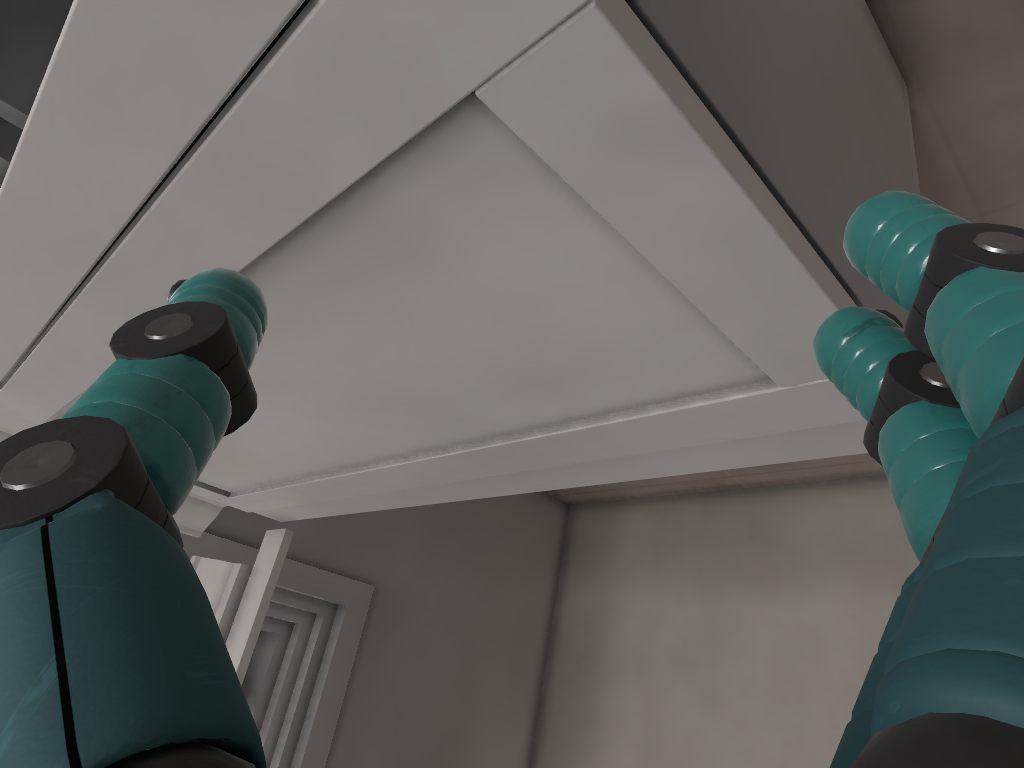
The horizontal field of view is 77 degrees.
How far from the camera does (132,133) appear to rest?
0.981ft

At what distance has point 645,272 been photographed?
1.086ft

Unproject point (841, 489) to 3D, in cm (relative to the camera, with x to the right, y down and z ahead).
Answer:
(67.3, 21.5, 132.7)

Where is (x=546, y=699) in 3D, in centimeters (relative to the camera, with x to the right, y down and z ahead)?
(8.5, 77.9, 160.4)

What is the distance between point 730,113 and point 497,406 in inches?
11.66

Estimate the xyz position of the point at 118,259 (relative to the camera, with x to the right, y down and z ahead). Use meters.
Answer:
(-0.244, -0.077, 0.403)

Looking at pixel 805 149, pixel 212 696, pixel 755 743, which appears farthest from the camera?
pixel 755 743

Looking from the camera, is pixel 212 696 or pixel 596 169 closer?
pixel 212 696

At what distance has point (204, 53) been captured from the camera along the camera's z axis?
0.824 feet

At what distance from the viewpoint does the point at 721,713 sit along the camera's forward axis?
1.297 meters

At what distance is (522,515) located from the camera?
170.0cm

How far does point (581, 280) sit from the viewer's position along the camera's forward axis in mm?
347

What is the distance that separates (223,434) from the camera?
10.8 centimetres

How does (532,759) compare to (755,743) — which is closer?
(755,743)

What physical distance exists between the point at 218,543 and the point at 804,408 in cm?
105.7

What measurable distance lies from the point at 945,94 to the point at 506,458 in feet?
1.651

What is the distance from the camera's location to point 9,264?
436 millimetres

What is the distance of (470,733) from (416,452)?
1075mm

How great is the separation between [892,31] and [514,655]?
1.452 m

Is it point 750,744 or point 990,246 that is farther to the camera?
point 750,744

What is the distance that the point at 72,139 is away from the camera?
31.1 centimetres

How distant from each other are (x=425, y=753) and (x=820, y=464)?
100.8 cm

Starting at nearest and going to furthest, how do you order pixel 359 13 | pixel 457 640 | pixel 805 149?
1. pixel 359 13
2. pixel 805 149
3. pixel 457 640
